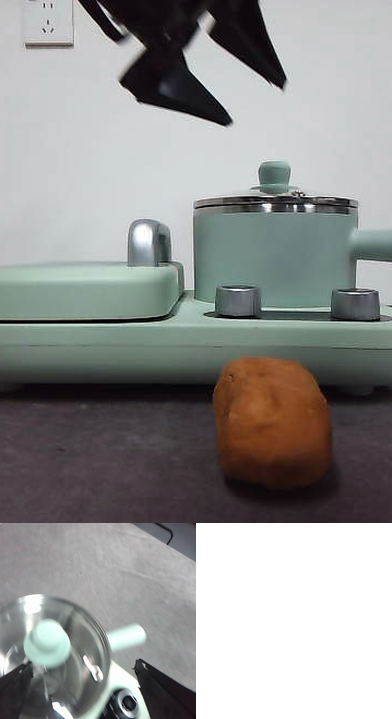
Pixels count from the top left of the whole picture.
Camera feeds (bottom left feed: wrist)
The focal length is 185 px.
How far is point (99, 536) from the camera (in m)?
0.636
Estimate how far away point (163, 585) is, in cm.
56.4
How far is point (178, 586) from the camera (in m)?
0.578
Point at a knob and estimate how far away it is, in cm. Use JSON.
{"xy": [47, 643], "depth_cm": 18.2}
